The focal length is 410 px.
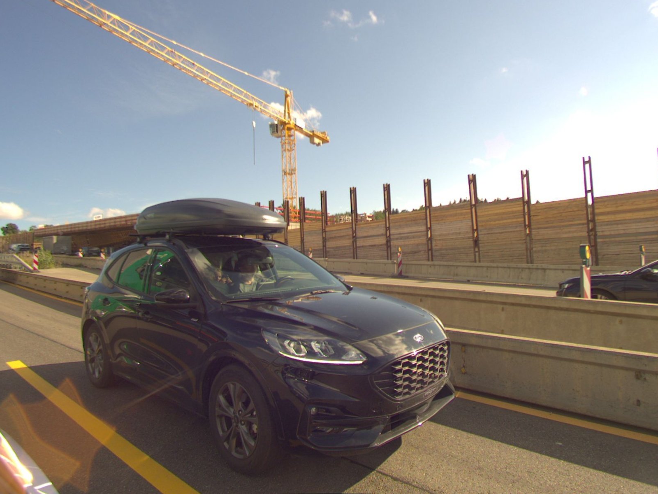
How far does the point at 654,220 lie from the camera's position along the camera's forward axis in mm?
19240

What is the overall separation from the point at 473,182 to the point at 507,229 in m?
3.52

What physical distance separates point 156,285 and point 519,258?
22.7m

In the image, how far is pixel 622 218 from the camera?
20.1 meters

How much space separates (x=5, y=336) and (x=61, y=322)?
1.44 metres

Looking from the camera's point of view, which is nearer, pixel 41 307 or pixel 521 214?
pixel 41 307

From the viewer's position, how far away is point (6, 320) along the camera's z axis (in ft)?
31.1

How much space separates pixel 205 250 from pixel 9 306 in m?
11.1

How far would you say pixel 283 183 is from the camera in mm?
77758

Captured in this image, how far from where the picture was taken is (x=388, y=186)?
29304 mm

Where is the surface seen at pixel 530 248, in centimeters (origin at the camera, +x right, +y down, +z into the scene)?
(1131, 7, 2283)

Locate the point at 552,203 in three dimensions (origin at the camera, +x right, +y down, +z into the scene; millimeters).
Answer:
(12171, -2318, 22107)

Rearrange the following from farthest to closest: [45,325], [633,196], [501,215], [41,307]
[501,215]
[633,196]
[41,307]
[45,325]

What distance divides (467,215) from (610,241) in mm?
7564

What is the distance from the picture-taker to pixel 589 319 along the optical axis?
517 centimetres

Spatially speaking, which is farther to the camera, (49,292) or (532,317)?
(49,292)

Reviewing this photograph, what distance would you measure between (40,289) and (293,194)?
62.2 m

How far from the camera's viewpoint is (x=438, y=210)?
87.0 feet

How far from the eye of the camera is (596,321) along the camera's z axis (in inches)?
200

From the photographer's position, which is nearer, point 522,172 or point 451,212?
point 522,172

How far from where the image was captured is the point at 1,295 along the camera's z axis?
593 inches

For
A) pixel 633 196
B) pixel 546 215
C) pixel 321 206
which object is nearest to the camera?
pixel 633 196

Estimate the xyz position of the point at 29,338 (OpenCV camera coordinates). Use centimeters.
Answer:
(-532, 158, 738)
